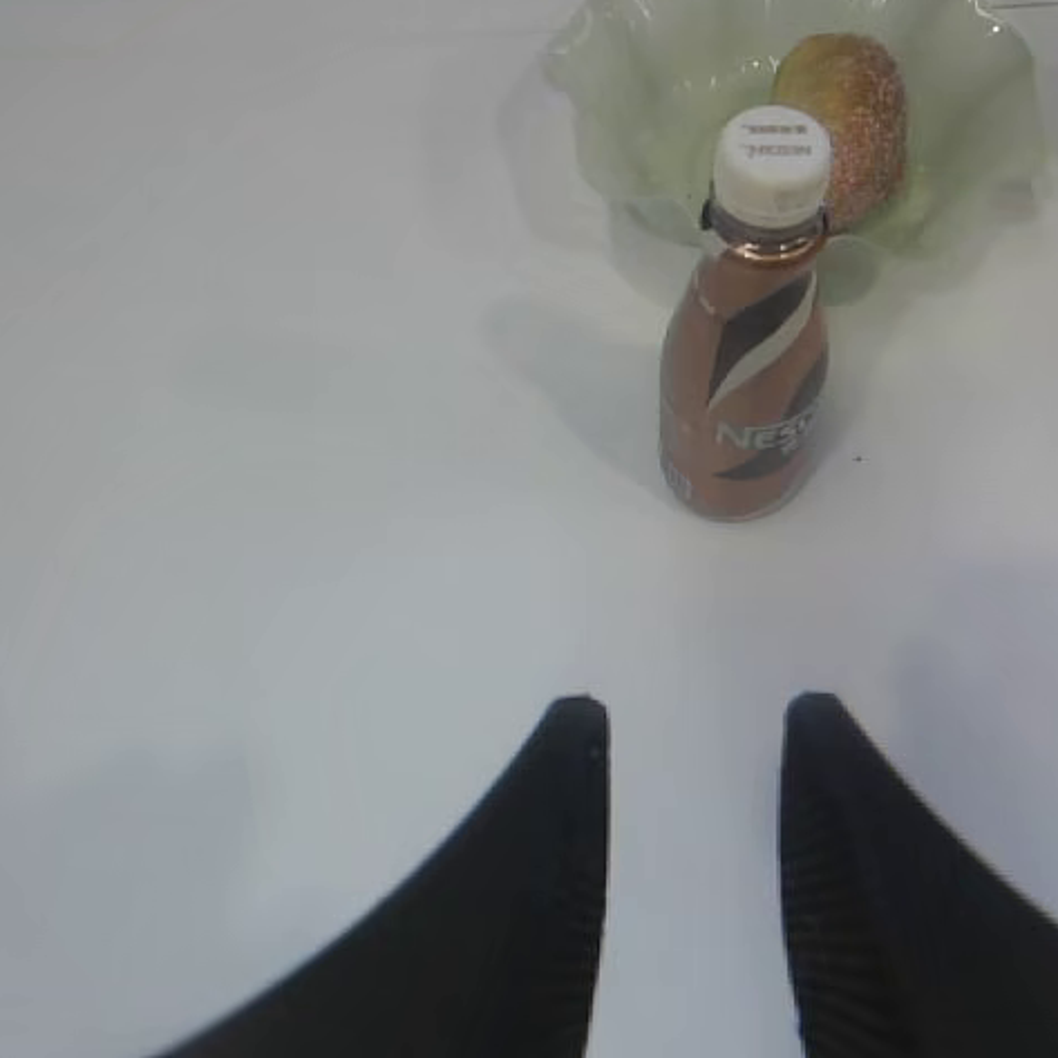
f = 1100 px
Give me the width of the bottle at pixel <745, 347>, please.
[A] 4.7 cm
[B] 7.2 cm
A
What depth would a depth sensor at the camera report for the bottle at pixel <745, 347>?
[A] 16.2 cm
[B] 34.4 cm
B
